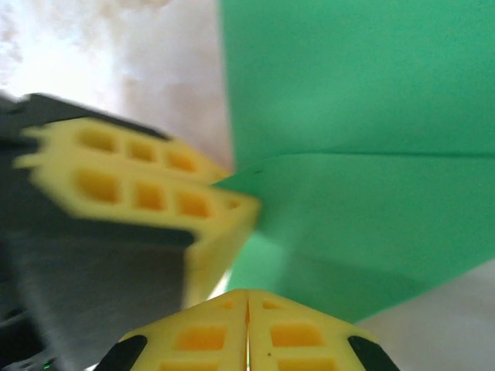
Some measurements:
Distance from the claw tips to the paper at (x=363, y=232) is estimated at 4.0 cm.
